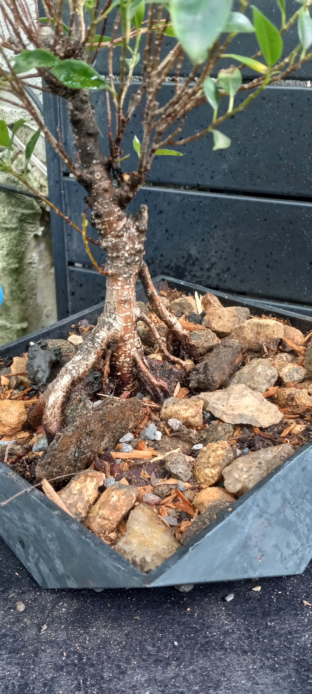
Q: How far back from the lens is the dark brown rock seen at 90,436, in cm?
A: approximately 48.1 centimetres
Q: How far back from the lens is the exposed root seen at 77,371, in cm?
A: approximately 52.0 centimetres
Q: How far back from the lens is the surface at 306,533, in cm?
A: approximately 46.2 centimetres
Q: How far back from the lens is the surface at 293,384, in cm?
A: approximately 55.2 centimetres
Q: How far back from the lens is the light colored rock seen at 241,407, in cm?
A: approximately 51.3 centimetres
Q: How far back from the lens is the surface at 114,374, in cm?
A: approximately 56.8 centimetres
